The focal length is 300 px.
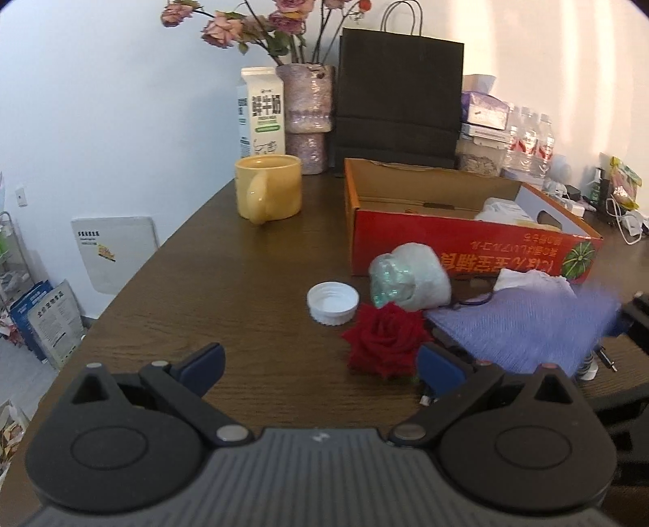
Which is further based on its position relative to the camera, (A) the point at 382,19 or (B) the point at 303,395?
(A) the point at 382,19

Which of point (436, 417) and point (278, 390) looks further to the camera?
point (278, 390)

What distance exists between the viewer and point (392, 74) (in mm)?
500

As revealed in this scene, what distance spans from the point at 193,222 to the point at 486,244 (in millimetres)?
384

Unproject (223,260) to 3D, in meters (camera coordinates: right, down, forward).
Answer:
(-0.111, -0.012, 0.328)

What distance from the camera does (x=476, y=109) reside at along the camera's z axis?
0.489 meters

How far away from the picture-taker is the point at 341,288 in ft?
0.852

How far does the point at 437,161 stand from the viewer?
22.78 inches

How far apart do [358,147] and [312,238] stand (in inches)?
12.49

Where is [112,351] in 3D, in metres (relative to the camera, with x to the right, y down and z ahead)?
(-0.176, 0.068, 0.203)

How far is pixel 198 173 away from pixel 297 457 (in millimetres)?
837

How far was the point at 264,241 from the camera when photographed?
0.366 metres

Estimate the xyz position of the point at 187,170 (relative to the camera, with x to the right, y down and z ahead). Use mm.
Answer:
(-375, -280, 752)

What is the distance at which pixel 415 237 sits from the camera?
10.72 inches

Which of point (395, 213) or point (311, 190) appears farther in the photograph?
point (311, 190)

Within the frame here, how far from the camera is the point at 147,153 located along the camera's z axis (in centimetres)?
72.7

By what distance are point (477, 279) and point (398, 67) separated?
45.9 cm

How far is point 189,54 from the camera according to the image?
57.5cm

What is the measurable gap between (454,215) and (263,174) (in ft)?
1.008

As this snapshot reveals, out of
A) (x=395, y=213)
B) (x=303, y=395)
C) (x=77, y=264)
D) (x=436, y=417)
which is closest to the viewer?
(x=436, y=417)

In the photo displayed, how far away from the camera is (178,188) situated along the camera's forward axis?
0.782 meters

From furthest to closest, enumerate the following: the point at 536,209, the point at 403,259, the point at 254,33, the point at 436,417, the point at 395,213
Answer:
the point at 254,33 > the point at 536,209 > the point at 395,213 > the point at 403,259 > the point at 436,417

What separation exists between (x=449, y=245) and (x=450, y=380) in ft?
0.658
